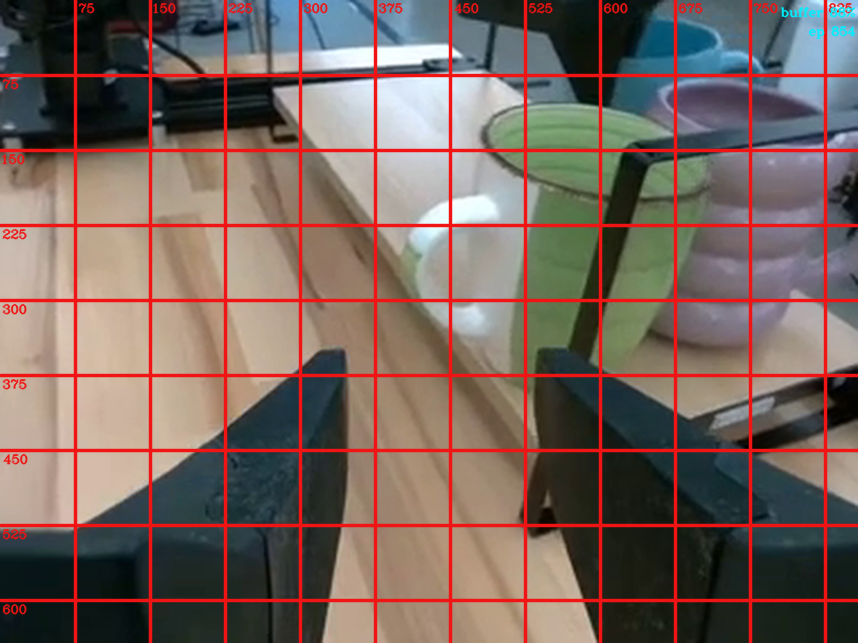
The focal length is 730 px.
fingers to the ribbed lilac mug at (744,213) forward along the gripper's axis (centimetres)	19.0
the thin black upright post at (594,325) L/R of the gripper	right
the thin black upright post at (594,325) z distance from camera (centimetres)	24.2
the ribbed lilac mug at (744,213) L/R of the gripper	right
